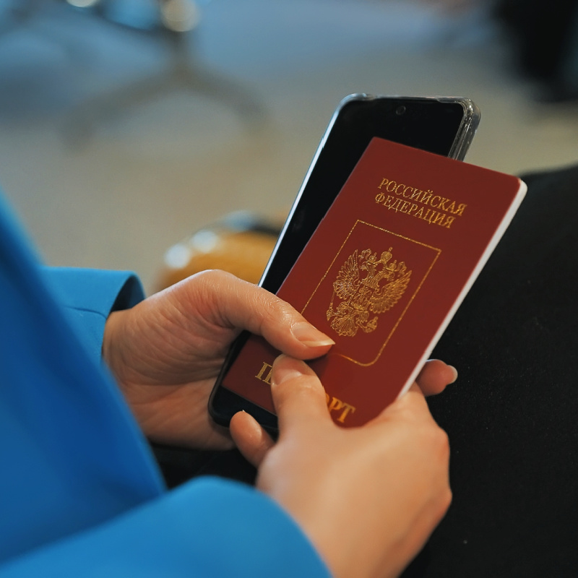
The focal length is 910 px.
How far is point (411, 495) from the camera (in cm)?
31.4
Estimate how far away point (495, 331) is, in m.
0.40
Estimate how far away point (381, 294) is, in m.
0.36
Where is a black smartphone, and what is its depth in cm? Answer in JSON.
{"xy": [327, 183], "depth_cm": 41.4}
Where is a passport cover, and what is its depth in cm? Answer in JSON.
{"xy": [387, 274], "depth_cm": 35.9}
